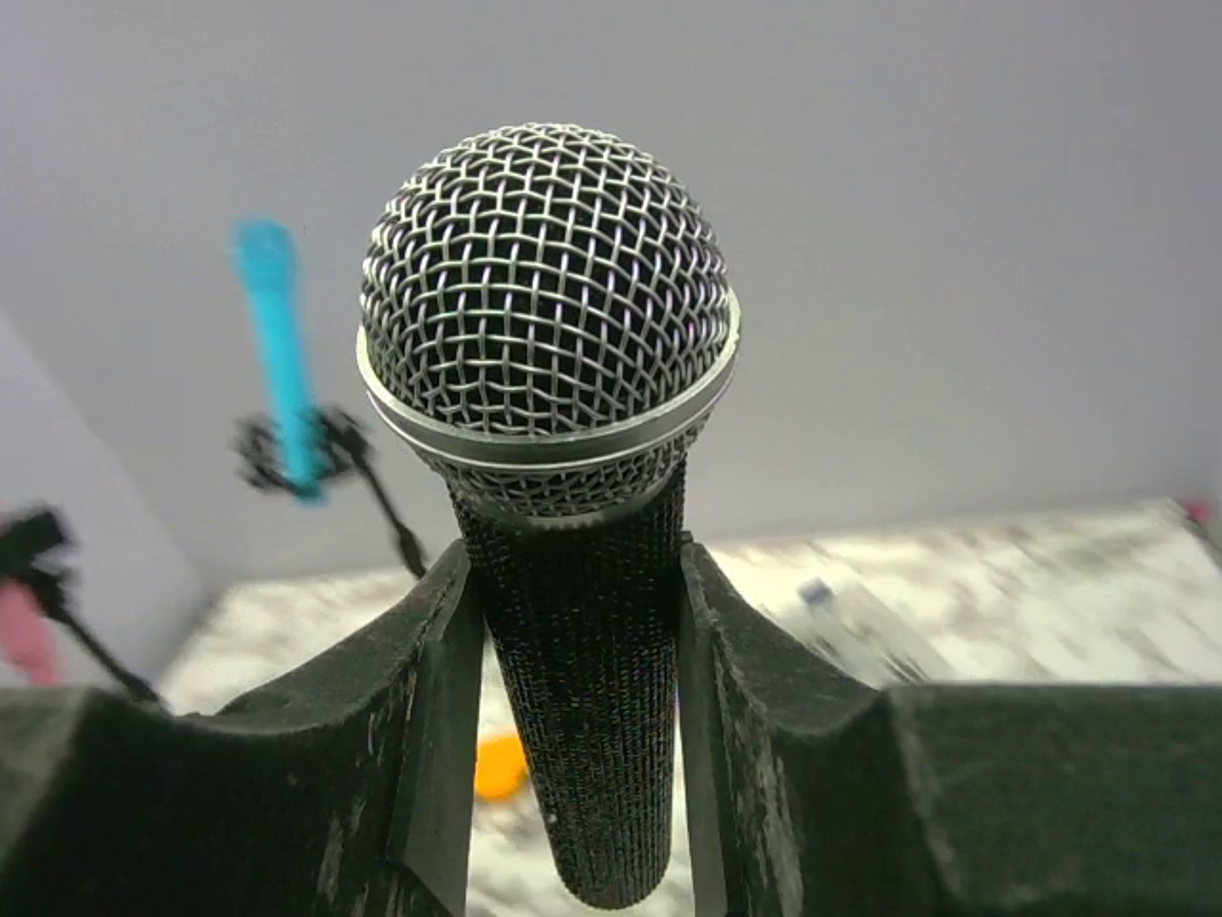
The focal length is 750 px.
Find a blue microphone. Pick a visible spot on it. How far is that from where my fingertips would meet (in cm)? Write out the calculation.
Where the fingertips would meet: at (585, 562), depth ≈ 14.9 cm
Blue microphone: at (264, 256), depth ≈ 59.2 cm
Ahead = object depth − fingertip depth = 59.2 − 14.9 = 44.3 cm
Right of the fingertips ≈ -27.3 cm
Down from the fingertips ≈ -18.3 cm
Straight-line distance = √(ahead² + right² + down²) = √(44.3² + (-27.3)² + (-18.3)²) = 55.2 cm
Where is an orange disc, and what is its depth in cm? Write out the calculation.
Location: (499, 759)
Edge pixels: (501, 738), (501, 799)
Apparent span = 799 − 738 = 61 px
Physical span ≈ 5.2 cm
Distance = focal length × physical span ÷ apparent span = 750 × 5.2 ÷ 61 = 63.9 cm
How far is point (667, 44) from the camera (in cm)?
58.0
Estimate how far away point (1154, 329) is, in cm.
65.2
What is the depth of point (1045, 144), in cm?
58.1
